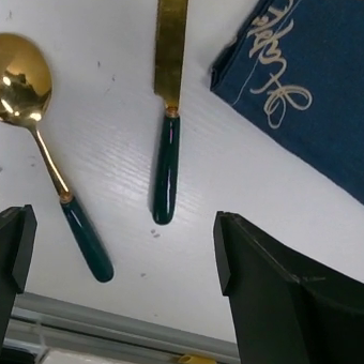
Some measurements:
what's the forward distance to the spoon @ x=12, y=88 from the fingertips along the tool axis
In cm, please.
9.3 cm
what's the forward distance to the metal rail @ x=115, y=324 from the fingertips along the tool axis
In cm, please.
4.2 cm
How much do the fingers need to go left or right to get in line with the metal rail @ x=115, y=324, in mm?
Left 13 mm
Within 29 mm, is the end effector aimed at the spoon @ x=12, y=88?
No
